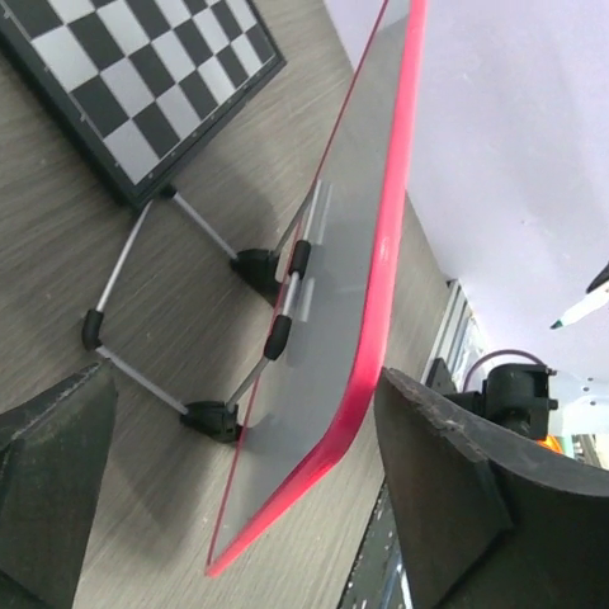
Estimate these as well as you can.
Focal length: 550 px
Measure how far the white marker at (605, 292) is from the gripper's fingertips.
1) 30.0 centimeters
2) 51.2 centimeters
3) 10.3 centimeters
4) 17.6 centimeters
1
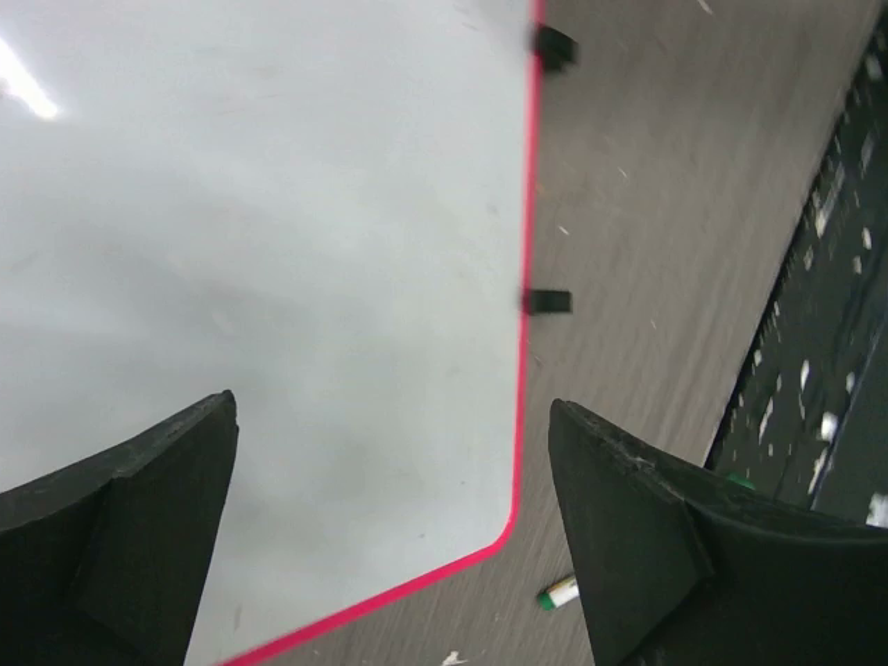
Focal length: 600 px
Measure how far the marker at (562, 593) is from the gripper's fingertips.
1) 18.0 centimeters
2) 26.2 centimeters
2
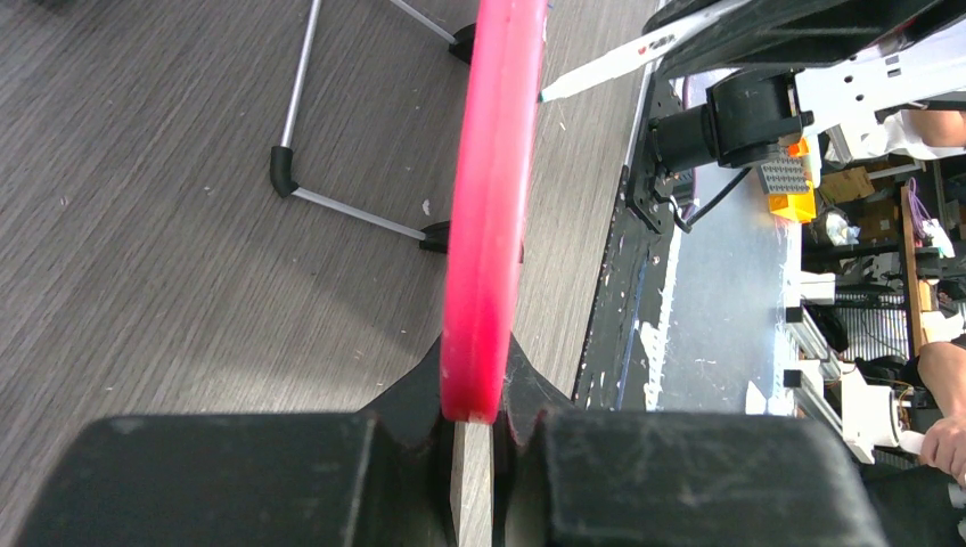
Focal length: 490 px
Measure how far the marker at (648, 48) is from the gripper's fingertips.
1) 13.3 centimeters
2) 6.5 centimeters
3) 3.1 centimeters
1
